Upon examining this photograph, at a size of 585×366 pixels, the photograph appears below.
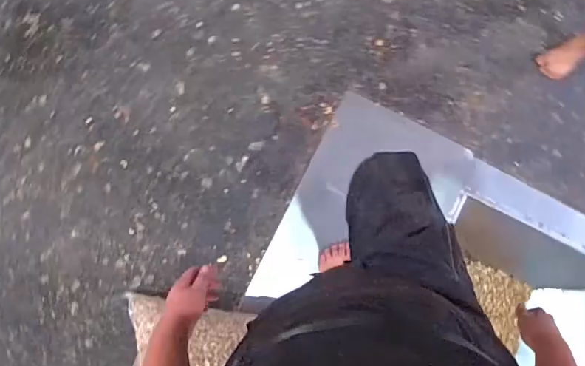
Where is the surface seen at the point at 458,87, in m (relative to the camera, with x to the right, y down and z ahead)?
(0.536, -0.301, 1.383)

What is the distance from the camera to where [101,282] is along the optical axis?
4.412 feet

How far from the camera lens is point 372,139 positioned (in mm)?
1374

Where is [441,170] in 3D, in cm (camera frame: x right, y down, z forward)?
(46.5, -3.2, 137.9)

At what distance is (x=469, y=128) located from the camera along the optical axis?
1.392 meters

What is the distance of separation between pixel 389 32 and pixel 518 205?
28.08 inches

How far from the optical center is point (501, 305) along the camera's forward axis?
173.1 cm

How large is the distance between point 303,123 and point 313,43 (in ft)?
0.832

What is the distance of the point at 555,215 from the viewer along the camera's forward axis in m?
1.370

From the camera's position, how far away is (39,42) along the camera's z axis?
134.6cm

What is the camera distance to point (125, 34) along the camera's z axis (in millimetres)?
1372

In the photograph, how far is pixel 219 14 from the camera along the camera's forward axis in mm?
1363

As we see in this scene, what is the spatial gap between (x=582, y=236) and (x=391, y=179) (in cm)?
109.4

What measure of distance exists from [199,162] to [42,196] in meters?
0.558

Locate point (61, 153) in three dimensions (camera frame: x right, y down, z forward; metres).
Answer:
(-0.750, -0.068, 1.344)

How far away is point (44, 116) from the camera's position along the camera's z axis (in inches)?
53.05
